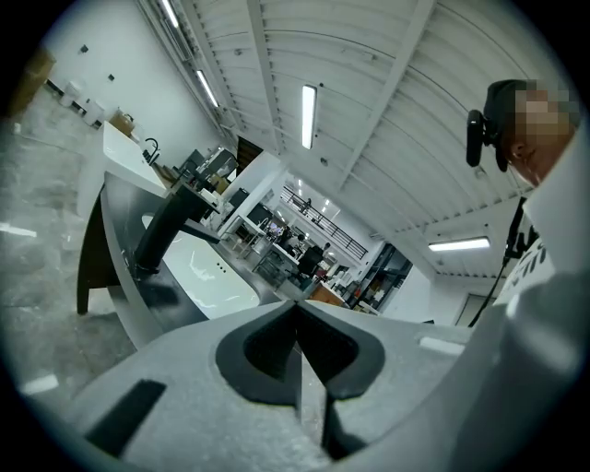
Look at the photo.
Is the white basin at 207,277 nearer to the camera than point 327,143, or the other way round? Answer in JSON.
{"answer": "white basin at 207,277"}
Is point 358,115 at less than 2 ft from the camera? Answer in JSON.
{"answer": false}
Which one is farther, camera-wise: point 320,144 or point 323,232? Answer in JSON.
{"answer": "point 323,232"}
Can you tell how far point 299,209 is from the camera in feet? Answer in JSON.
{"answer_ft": 16.2}
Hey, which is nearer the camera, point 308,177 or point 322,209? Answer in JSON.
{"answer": "point 308,177"}
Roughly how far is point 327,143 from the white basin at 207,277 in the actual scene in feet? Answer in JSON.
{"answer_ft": 9.4}
